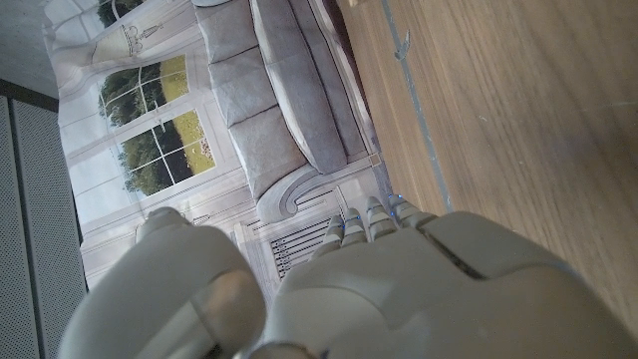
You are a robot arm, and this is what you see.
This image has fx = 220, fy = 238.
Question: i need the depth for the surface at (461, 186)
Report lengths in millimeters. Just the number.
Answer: 228

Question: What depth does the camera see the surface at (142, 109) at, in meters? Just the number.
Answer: 0.591

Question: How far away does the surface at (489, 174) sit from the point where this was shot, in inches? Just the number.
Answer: 7.1

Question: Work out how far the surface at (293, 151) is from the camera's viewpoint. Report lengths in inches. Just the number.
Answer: 22.2

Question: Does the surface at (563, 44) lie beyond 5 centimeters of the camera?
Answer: yes

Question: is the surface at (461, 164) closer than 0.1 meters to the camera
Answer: no

